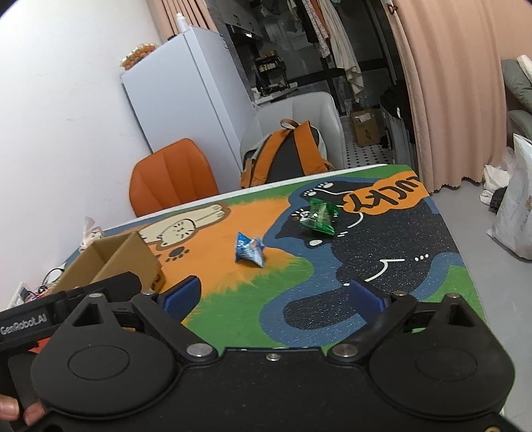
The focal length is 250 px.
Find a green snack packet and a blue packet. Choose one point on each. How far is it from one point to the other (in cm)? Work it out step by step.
Green snack packet: at (322, 212), depth ~ 34.6 cm
Blue packet: at (248, 248), depth ~ 33.5 cm
Difference across the image ~ 11.4 cm
Depth difference = 34.6 - 33.5 = 1.1 cm
Straight-line distance = sqrt(difference across the image**2 + depth difference**2) = sqrt(11.4**2 + 1.1**2) = 11.5 cm
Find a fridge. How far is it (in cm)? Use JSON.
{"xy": [187, 90], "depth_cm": 107.6}
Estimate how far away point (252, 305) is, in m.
0.280
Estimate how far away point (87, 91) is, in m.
0.890
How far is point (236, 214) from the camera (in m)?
0.511
